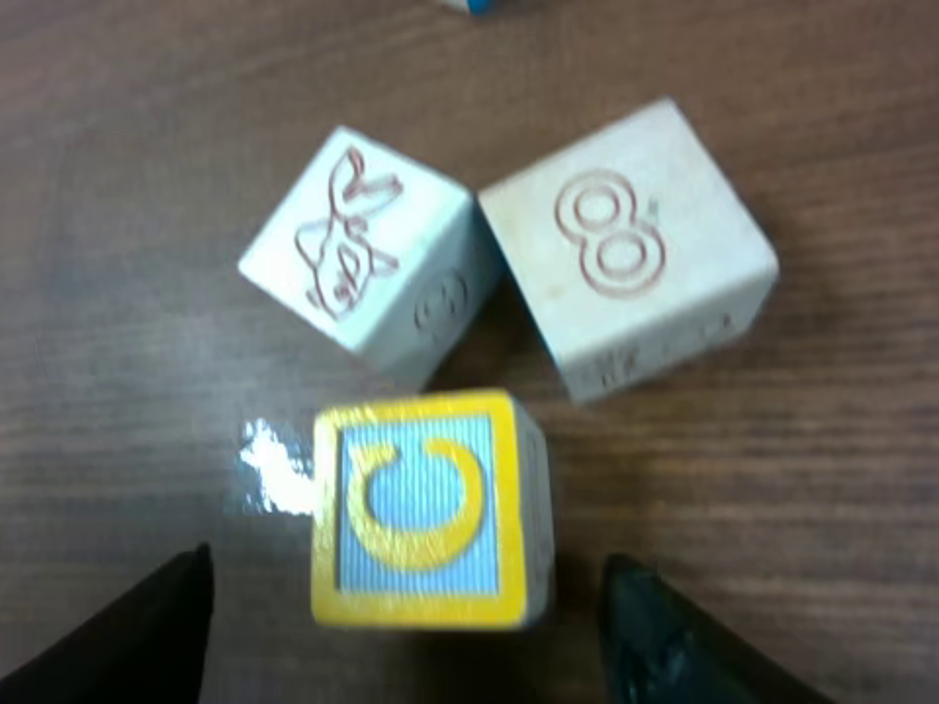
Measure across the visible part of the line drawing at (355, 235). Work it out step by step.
Actual size ≈ 2.4 cm
Opposite edges: (315, 306), (391, 174)
Size in pixels = √((391 − 315)² + (306 − 174)²) = 152 px
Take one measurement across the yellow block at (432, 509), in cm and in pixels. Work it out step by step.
Actual size ≈ 2.9 cm
Opposite edges: (432, 397), (432, 628)
Size in pixels = 628 − 397 = 231 px
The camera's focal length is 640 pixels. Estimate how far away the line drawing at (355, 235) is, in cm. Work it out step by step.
Distance = focal length × actual size / size in pixels = 640 × 2.4 / 152 = 10.1 cm
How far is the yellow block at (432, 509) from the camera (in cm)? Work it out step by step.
Distance = focal length × actual size / size in pixels = 640 × 2.9 / 231 = 8.0 cm
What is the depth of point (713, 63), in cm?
11.9
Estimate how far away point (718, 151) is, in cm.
11.4
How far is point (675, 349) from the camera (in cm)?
9.5
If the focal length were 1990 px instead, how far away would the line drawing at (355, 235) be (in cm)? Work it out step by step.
Distance = focal length × actual size / size in pixels = 1990 × 2.4 / 152 = 31.4 cm
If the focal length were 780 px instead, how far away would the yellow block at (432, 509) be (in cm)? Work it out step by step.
Distance = focal length × actual size / size in pixels = 780 × 2.9 / 231 = 9.8 cm
